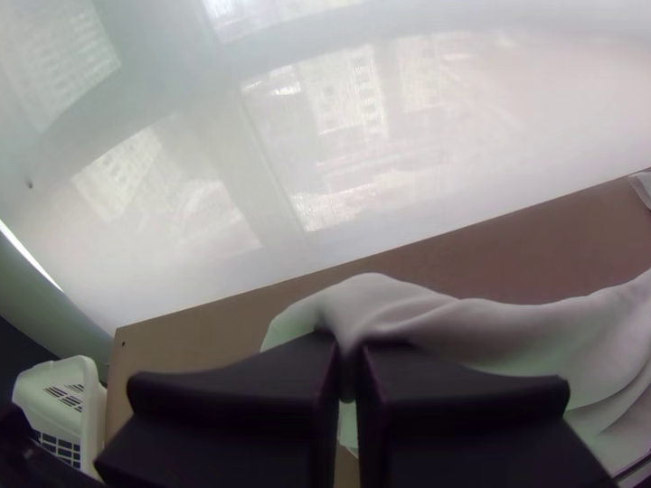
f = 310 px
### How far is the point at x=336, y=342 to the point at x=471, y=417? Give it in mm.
43

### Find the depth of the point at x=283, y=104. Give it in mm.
405

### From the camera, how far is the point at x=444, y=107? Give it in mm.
428

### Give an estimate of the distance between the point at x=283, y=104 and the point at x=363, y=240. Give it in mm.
311

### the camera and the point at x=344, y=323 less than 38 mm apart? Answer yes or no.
No.

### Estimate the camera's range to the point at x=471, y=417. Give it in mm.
39

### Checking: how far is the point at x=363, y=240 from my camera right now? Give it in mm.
611

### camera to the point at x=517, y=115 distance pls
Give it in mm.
433

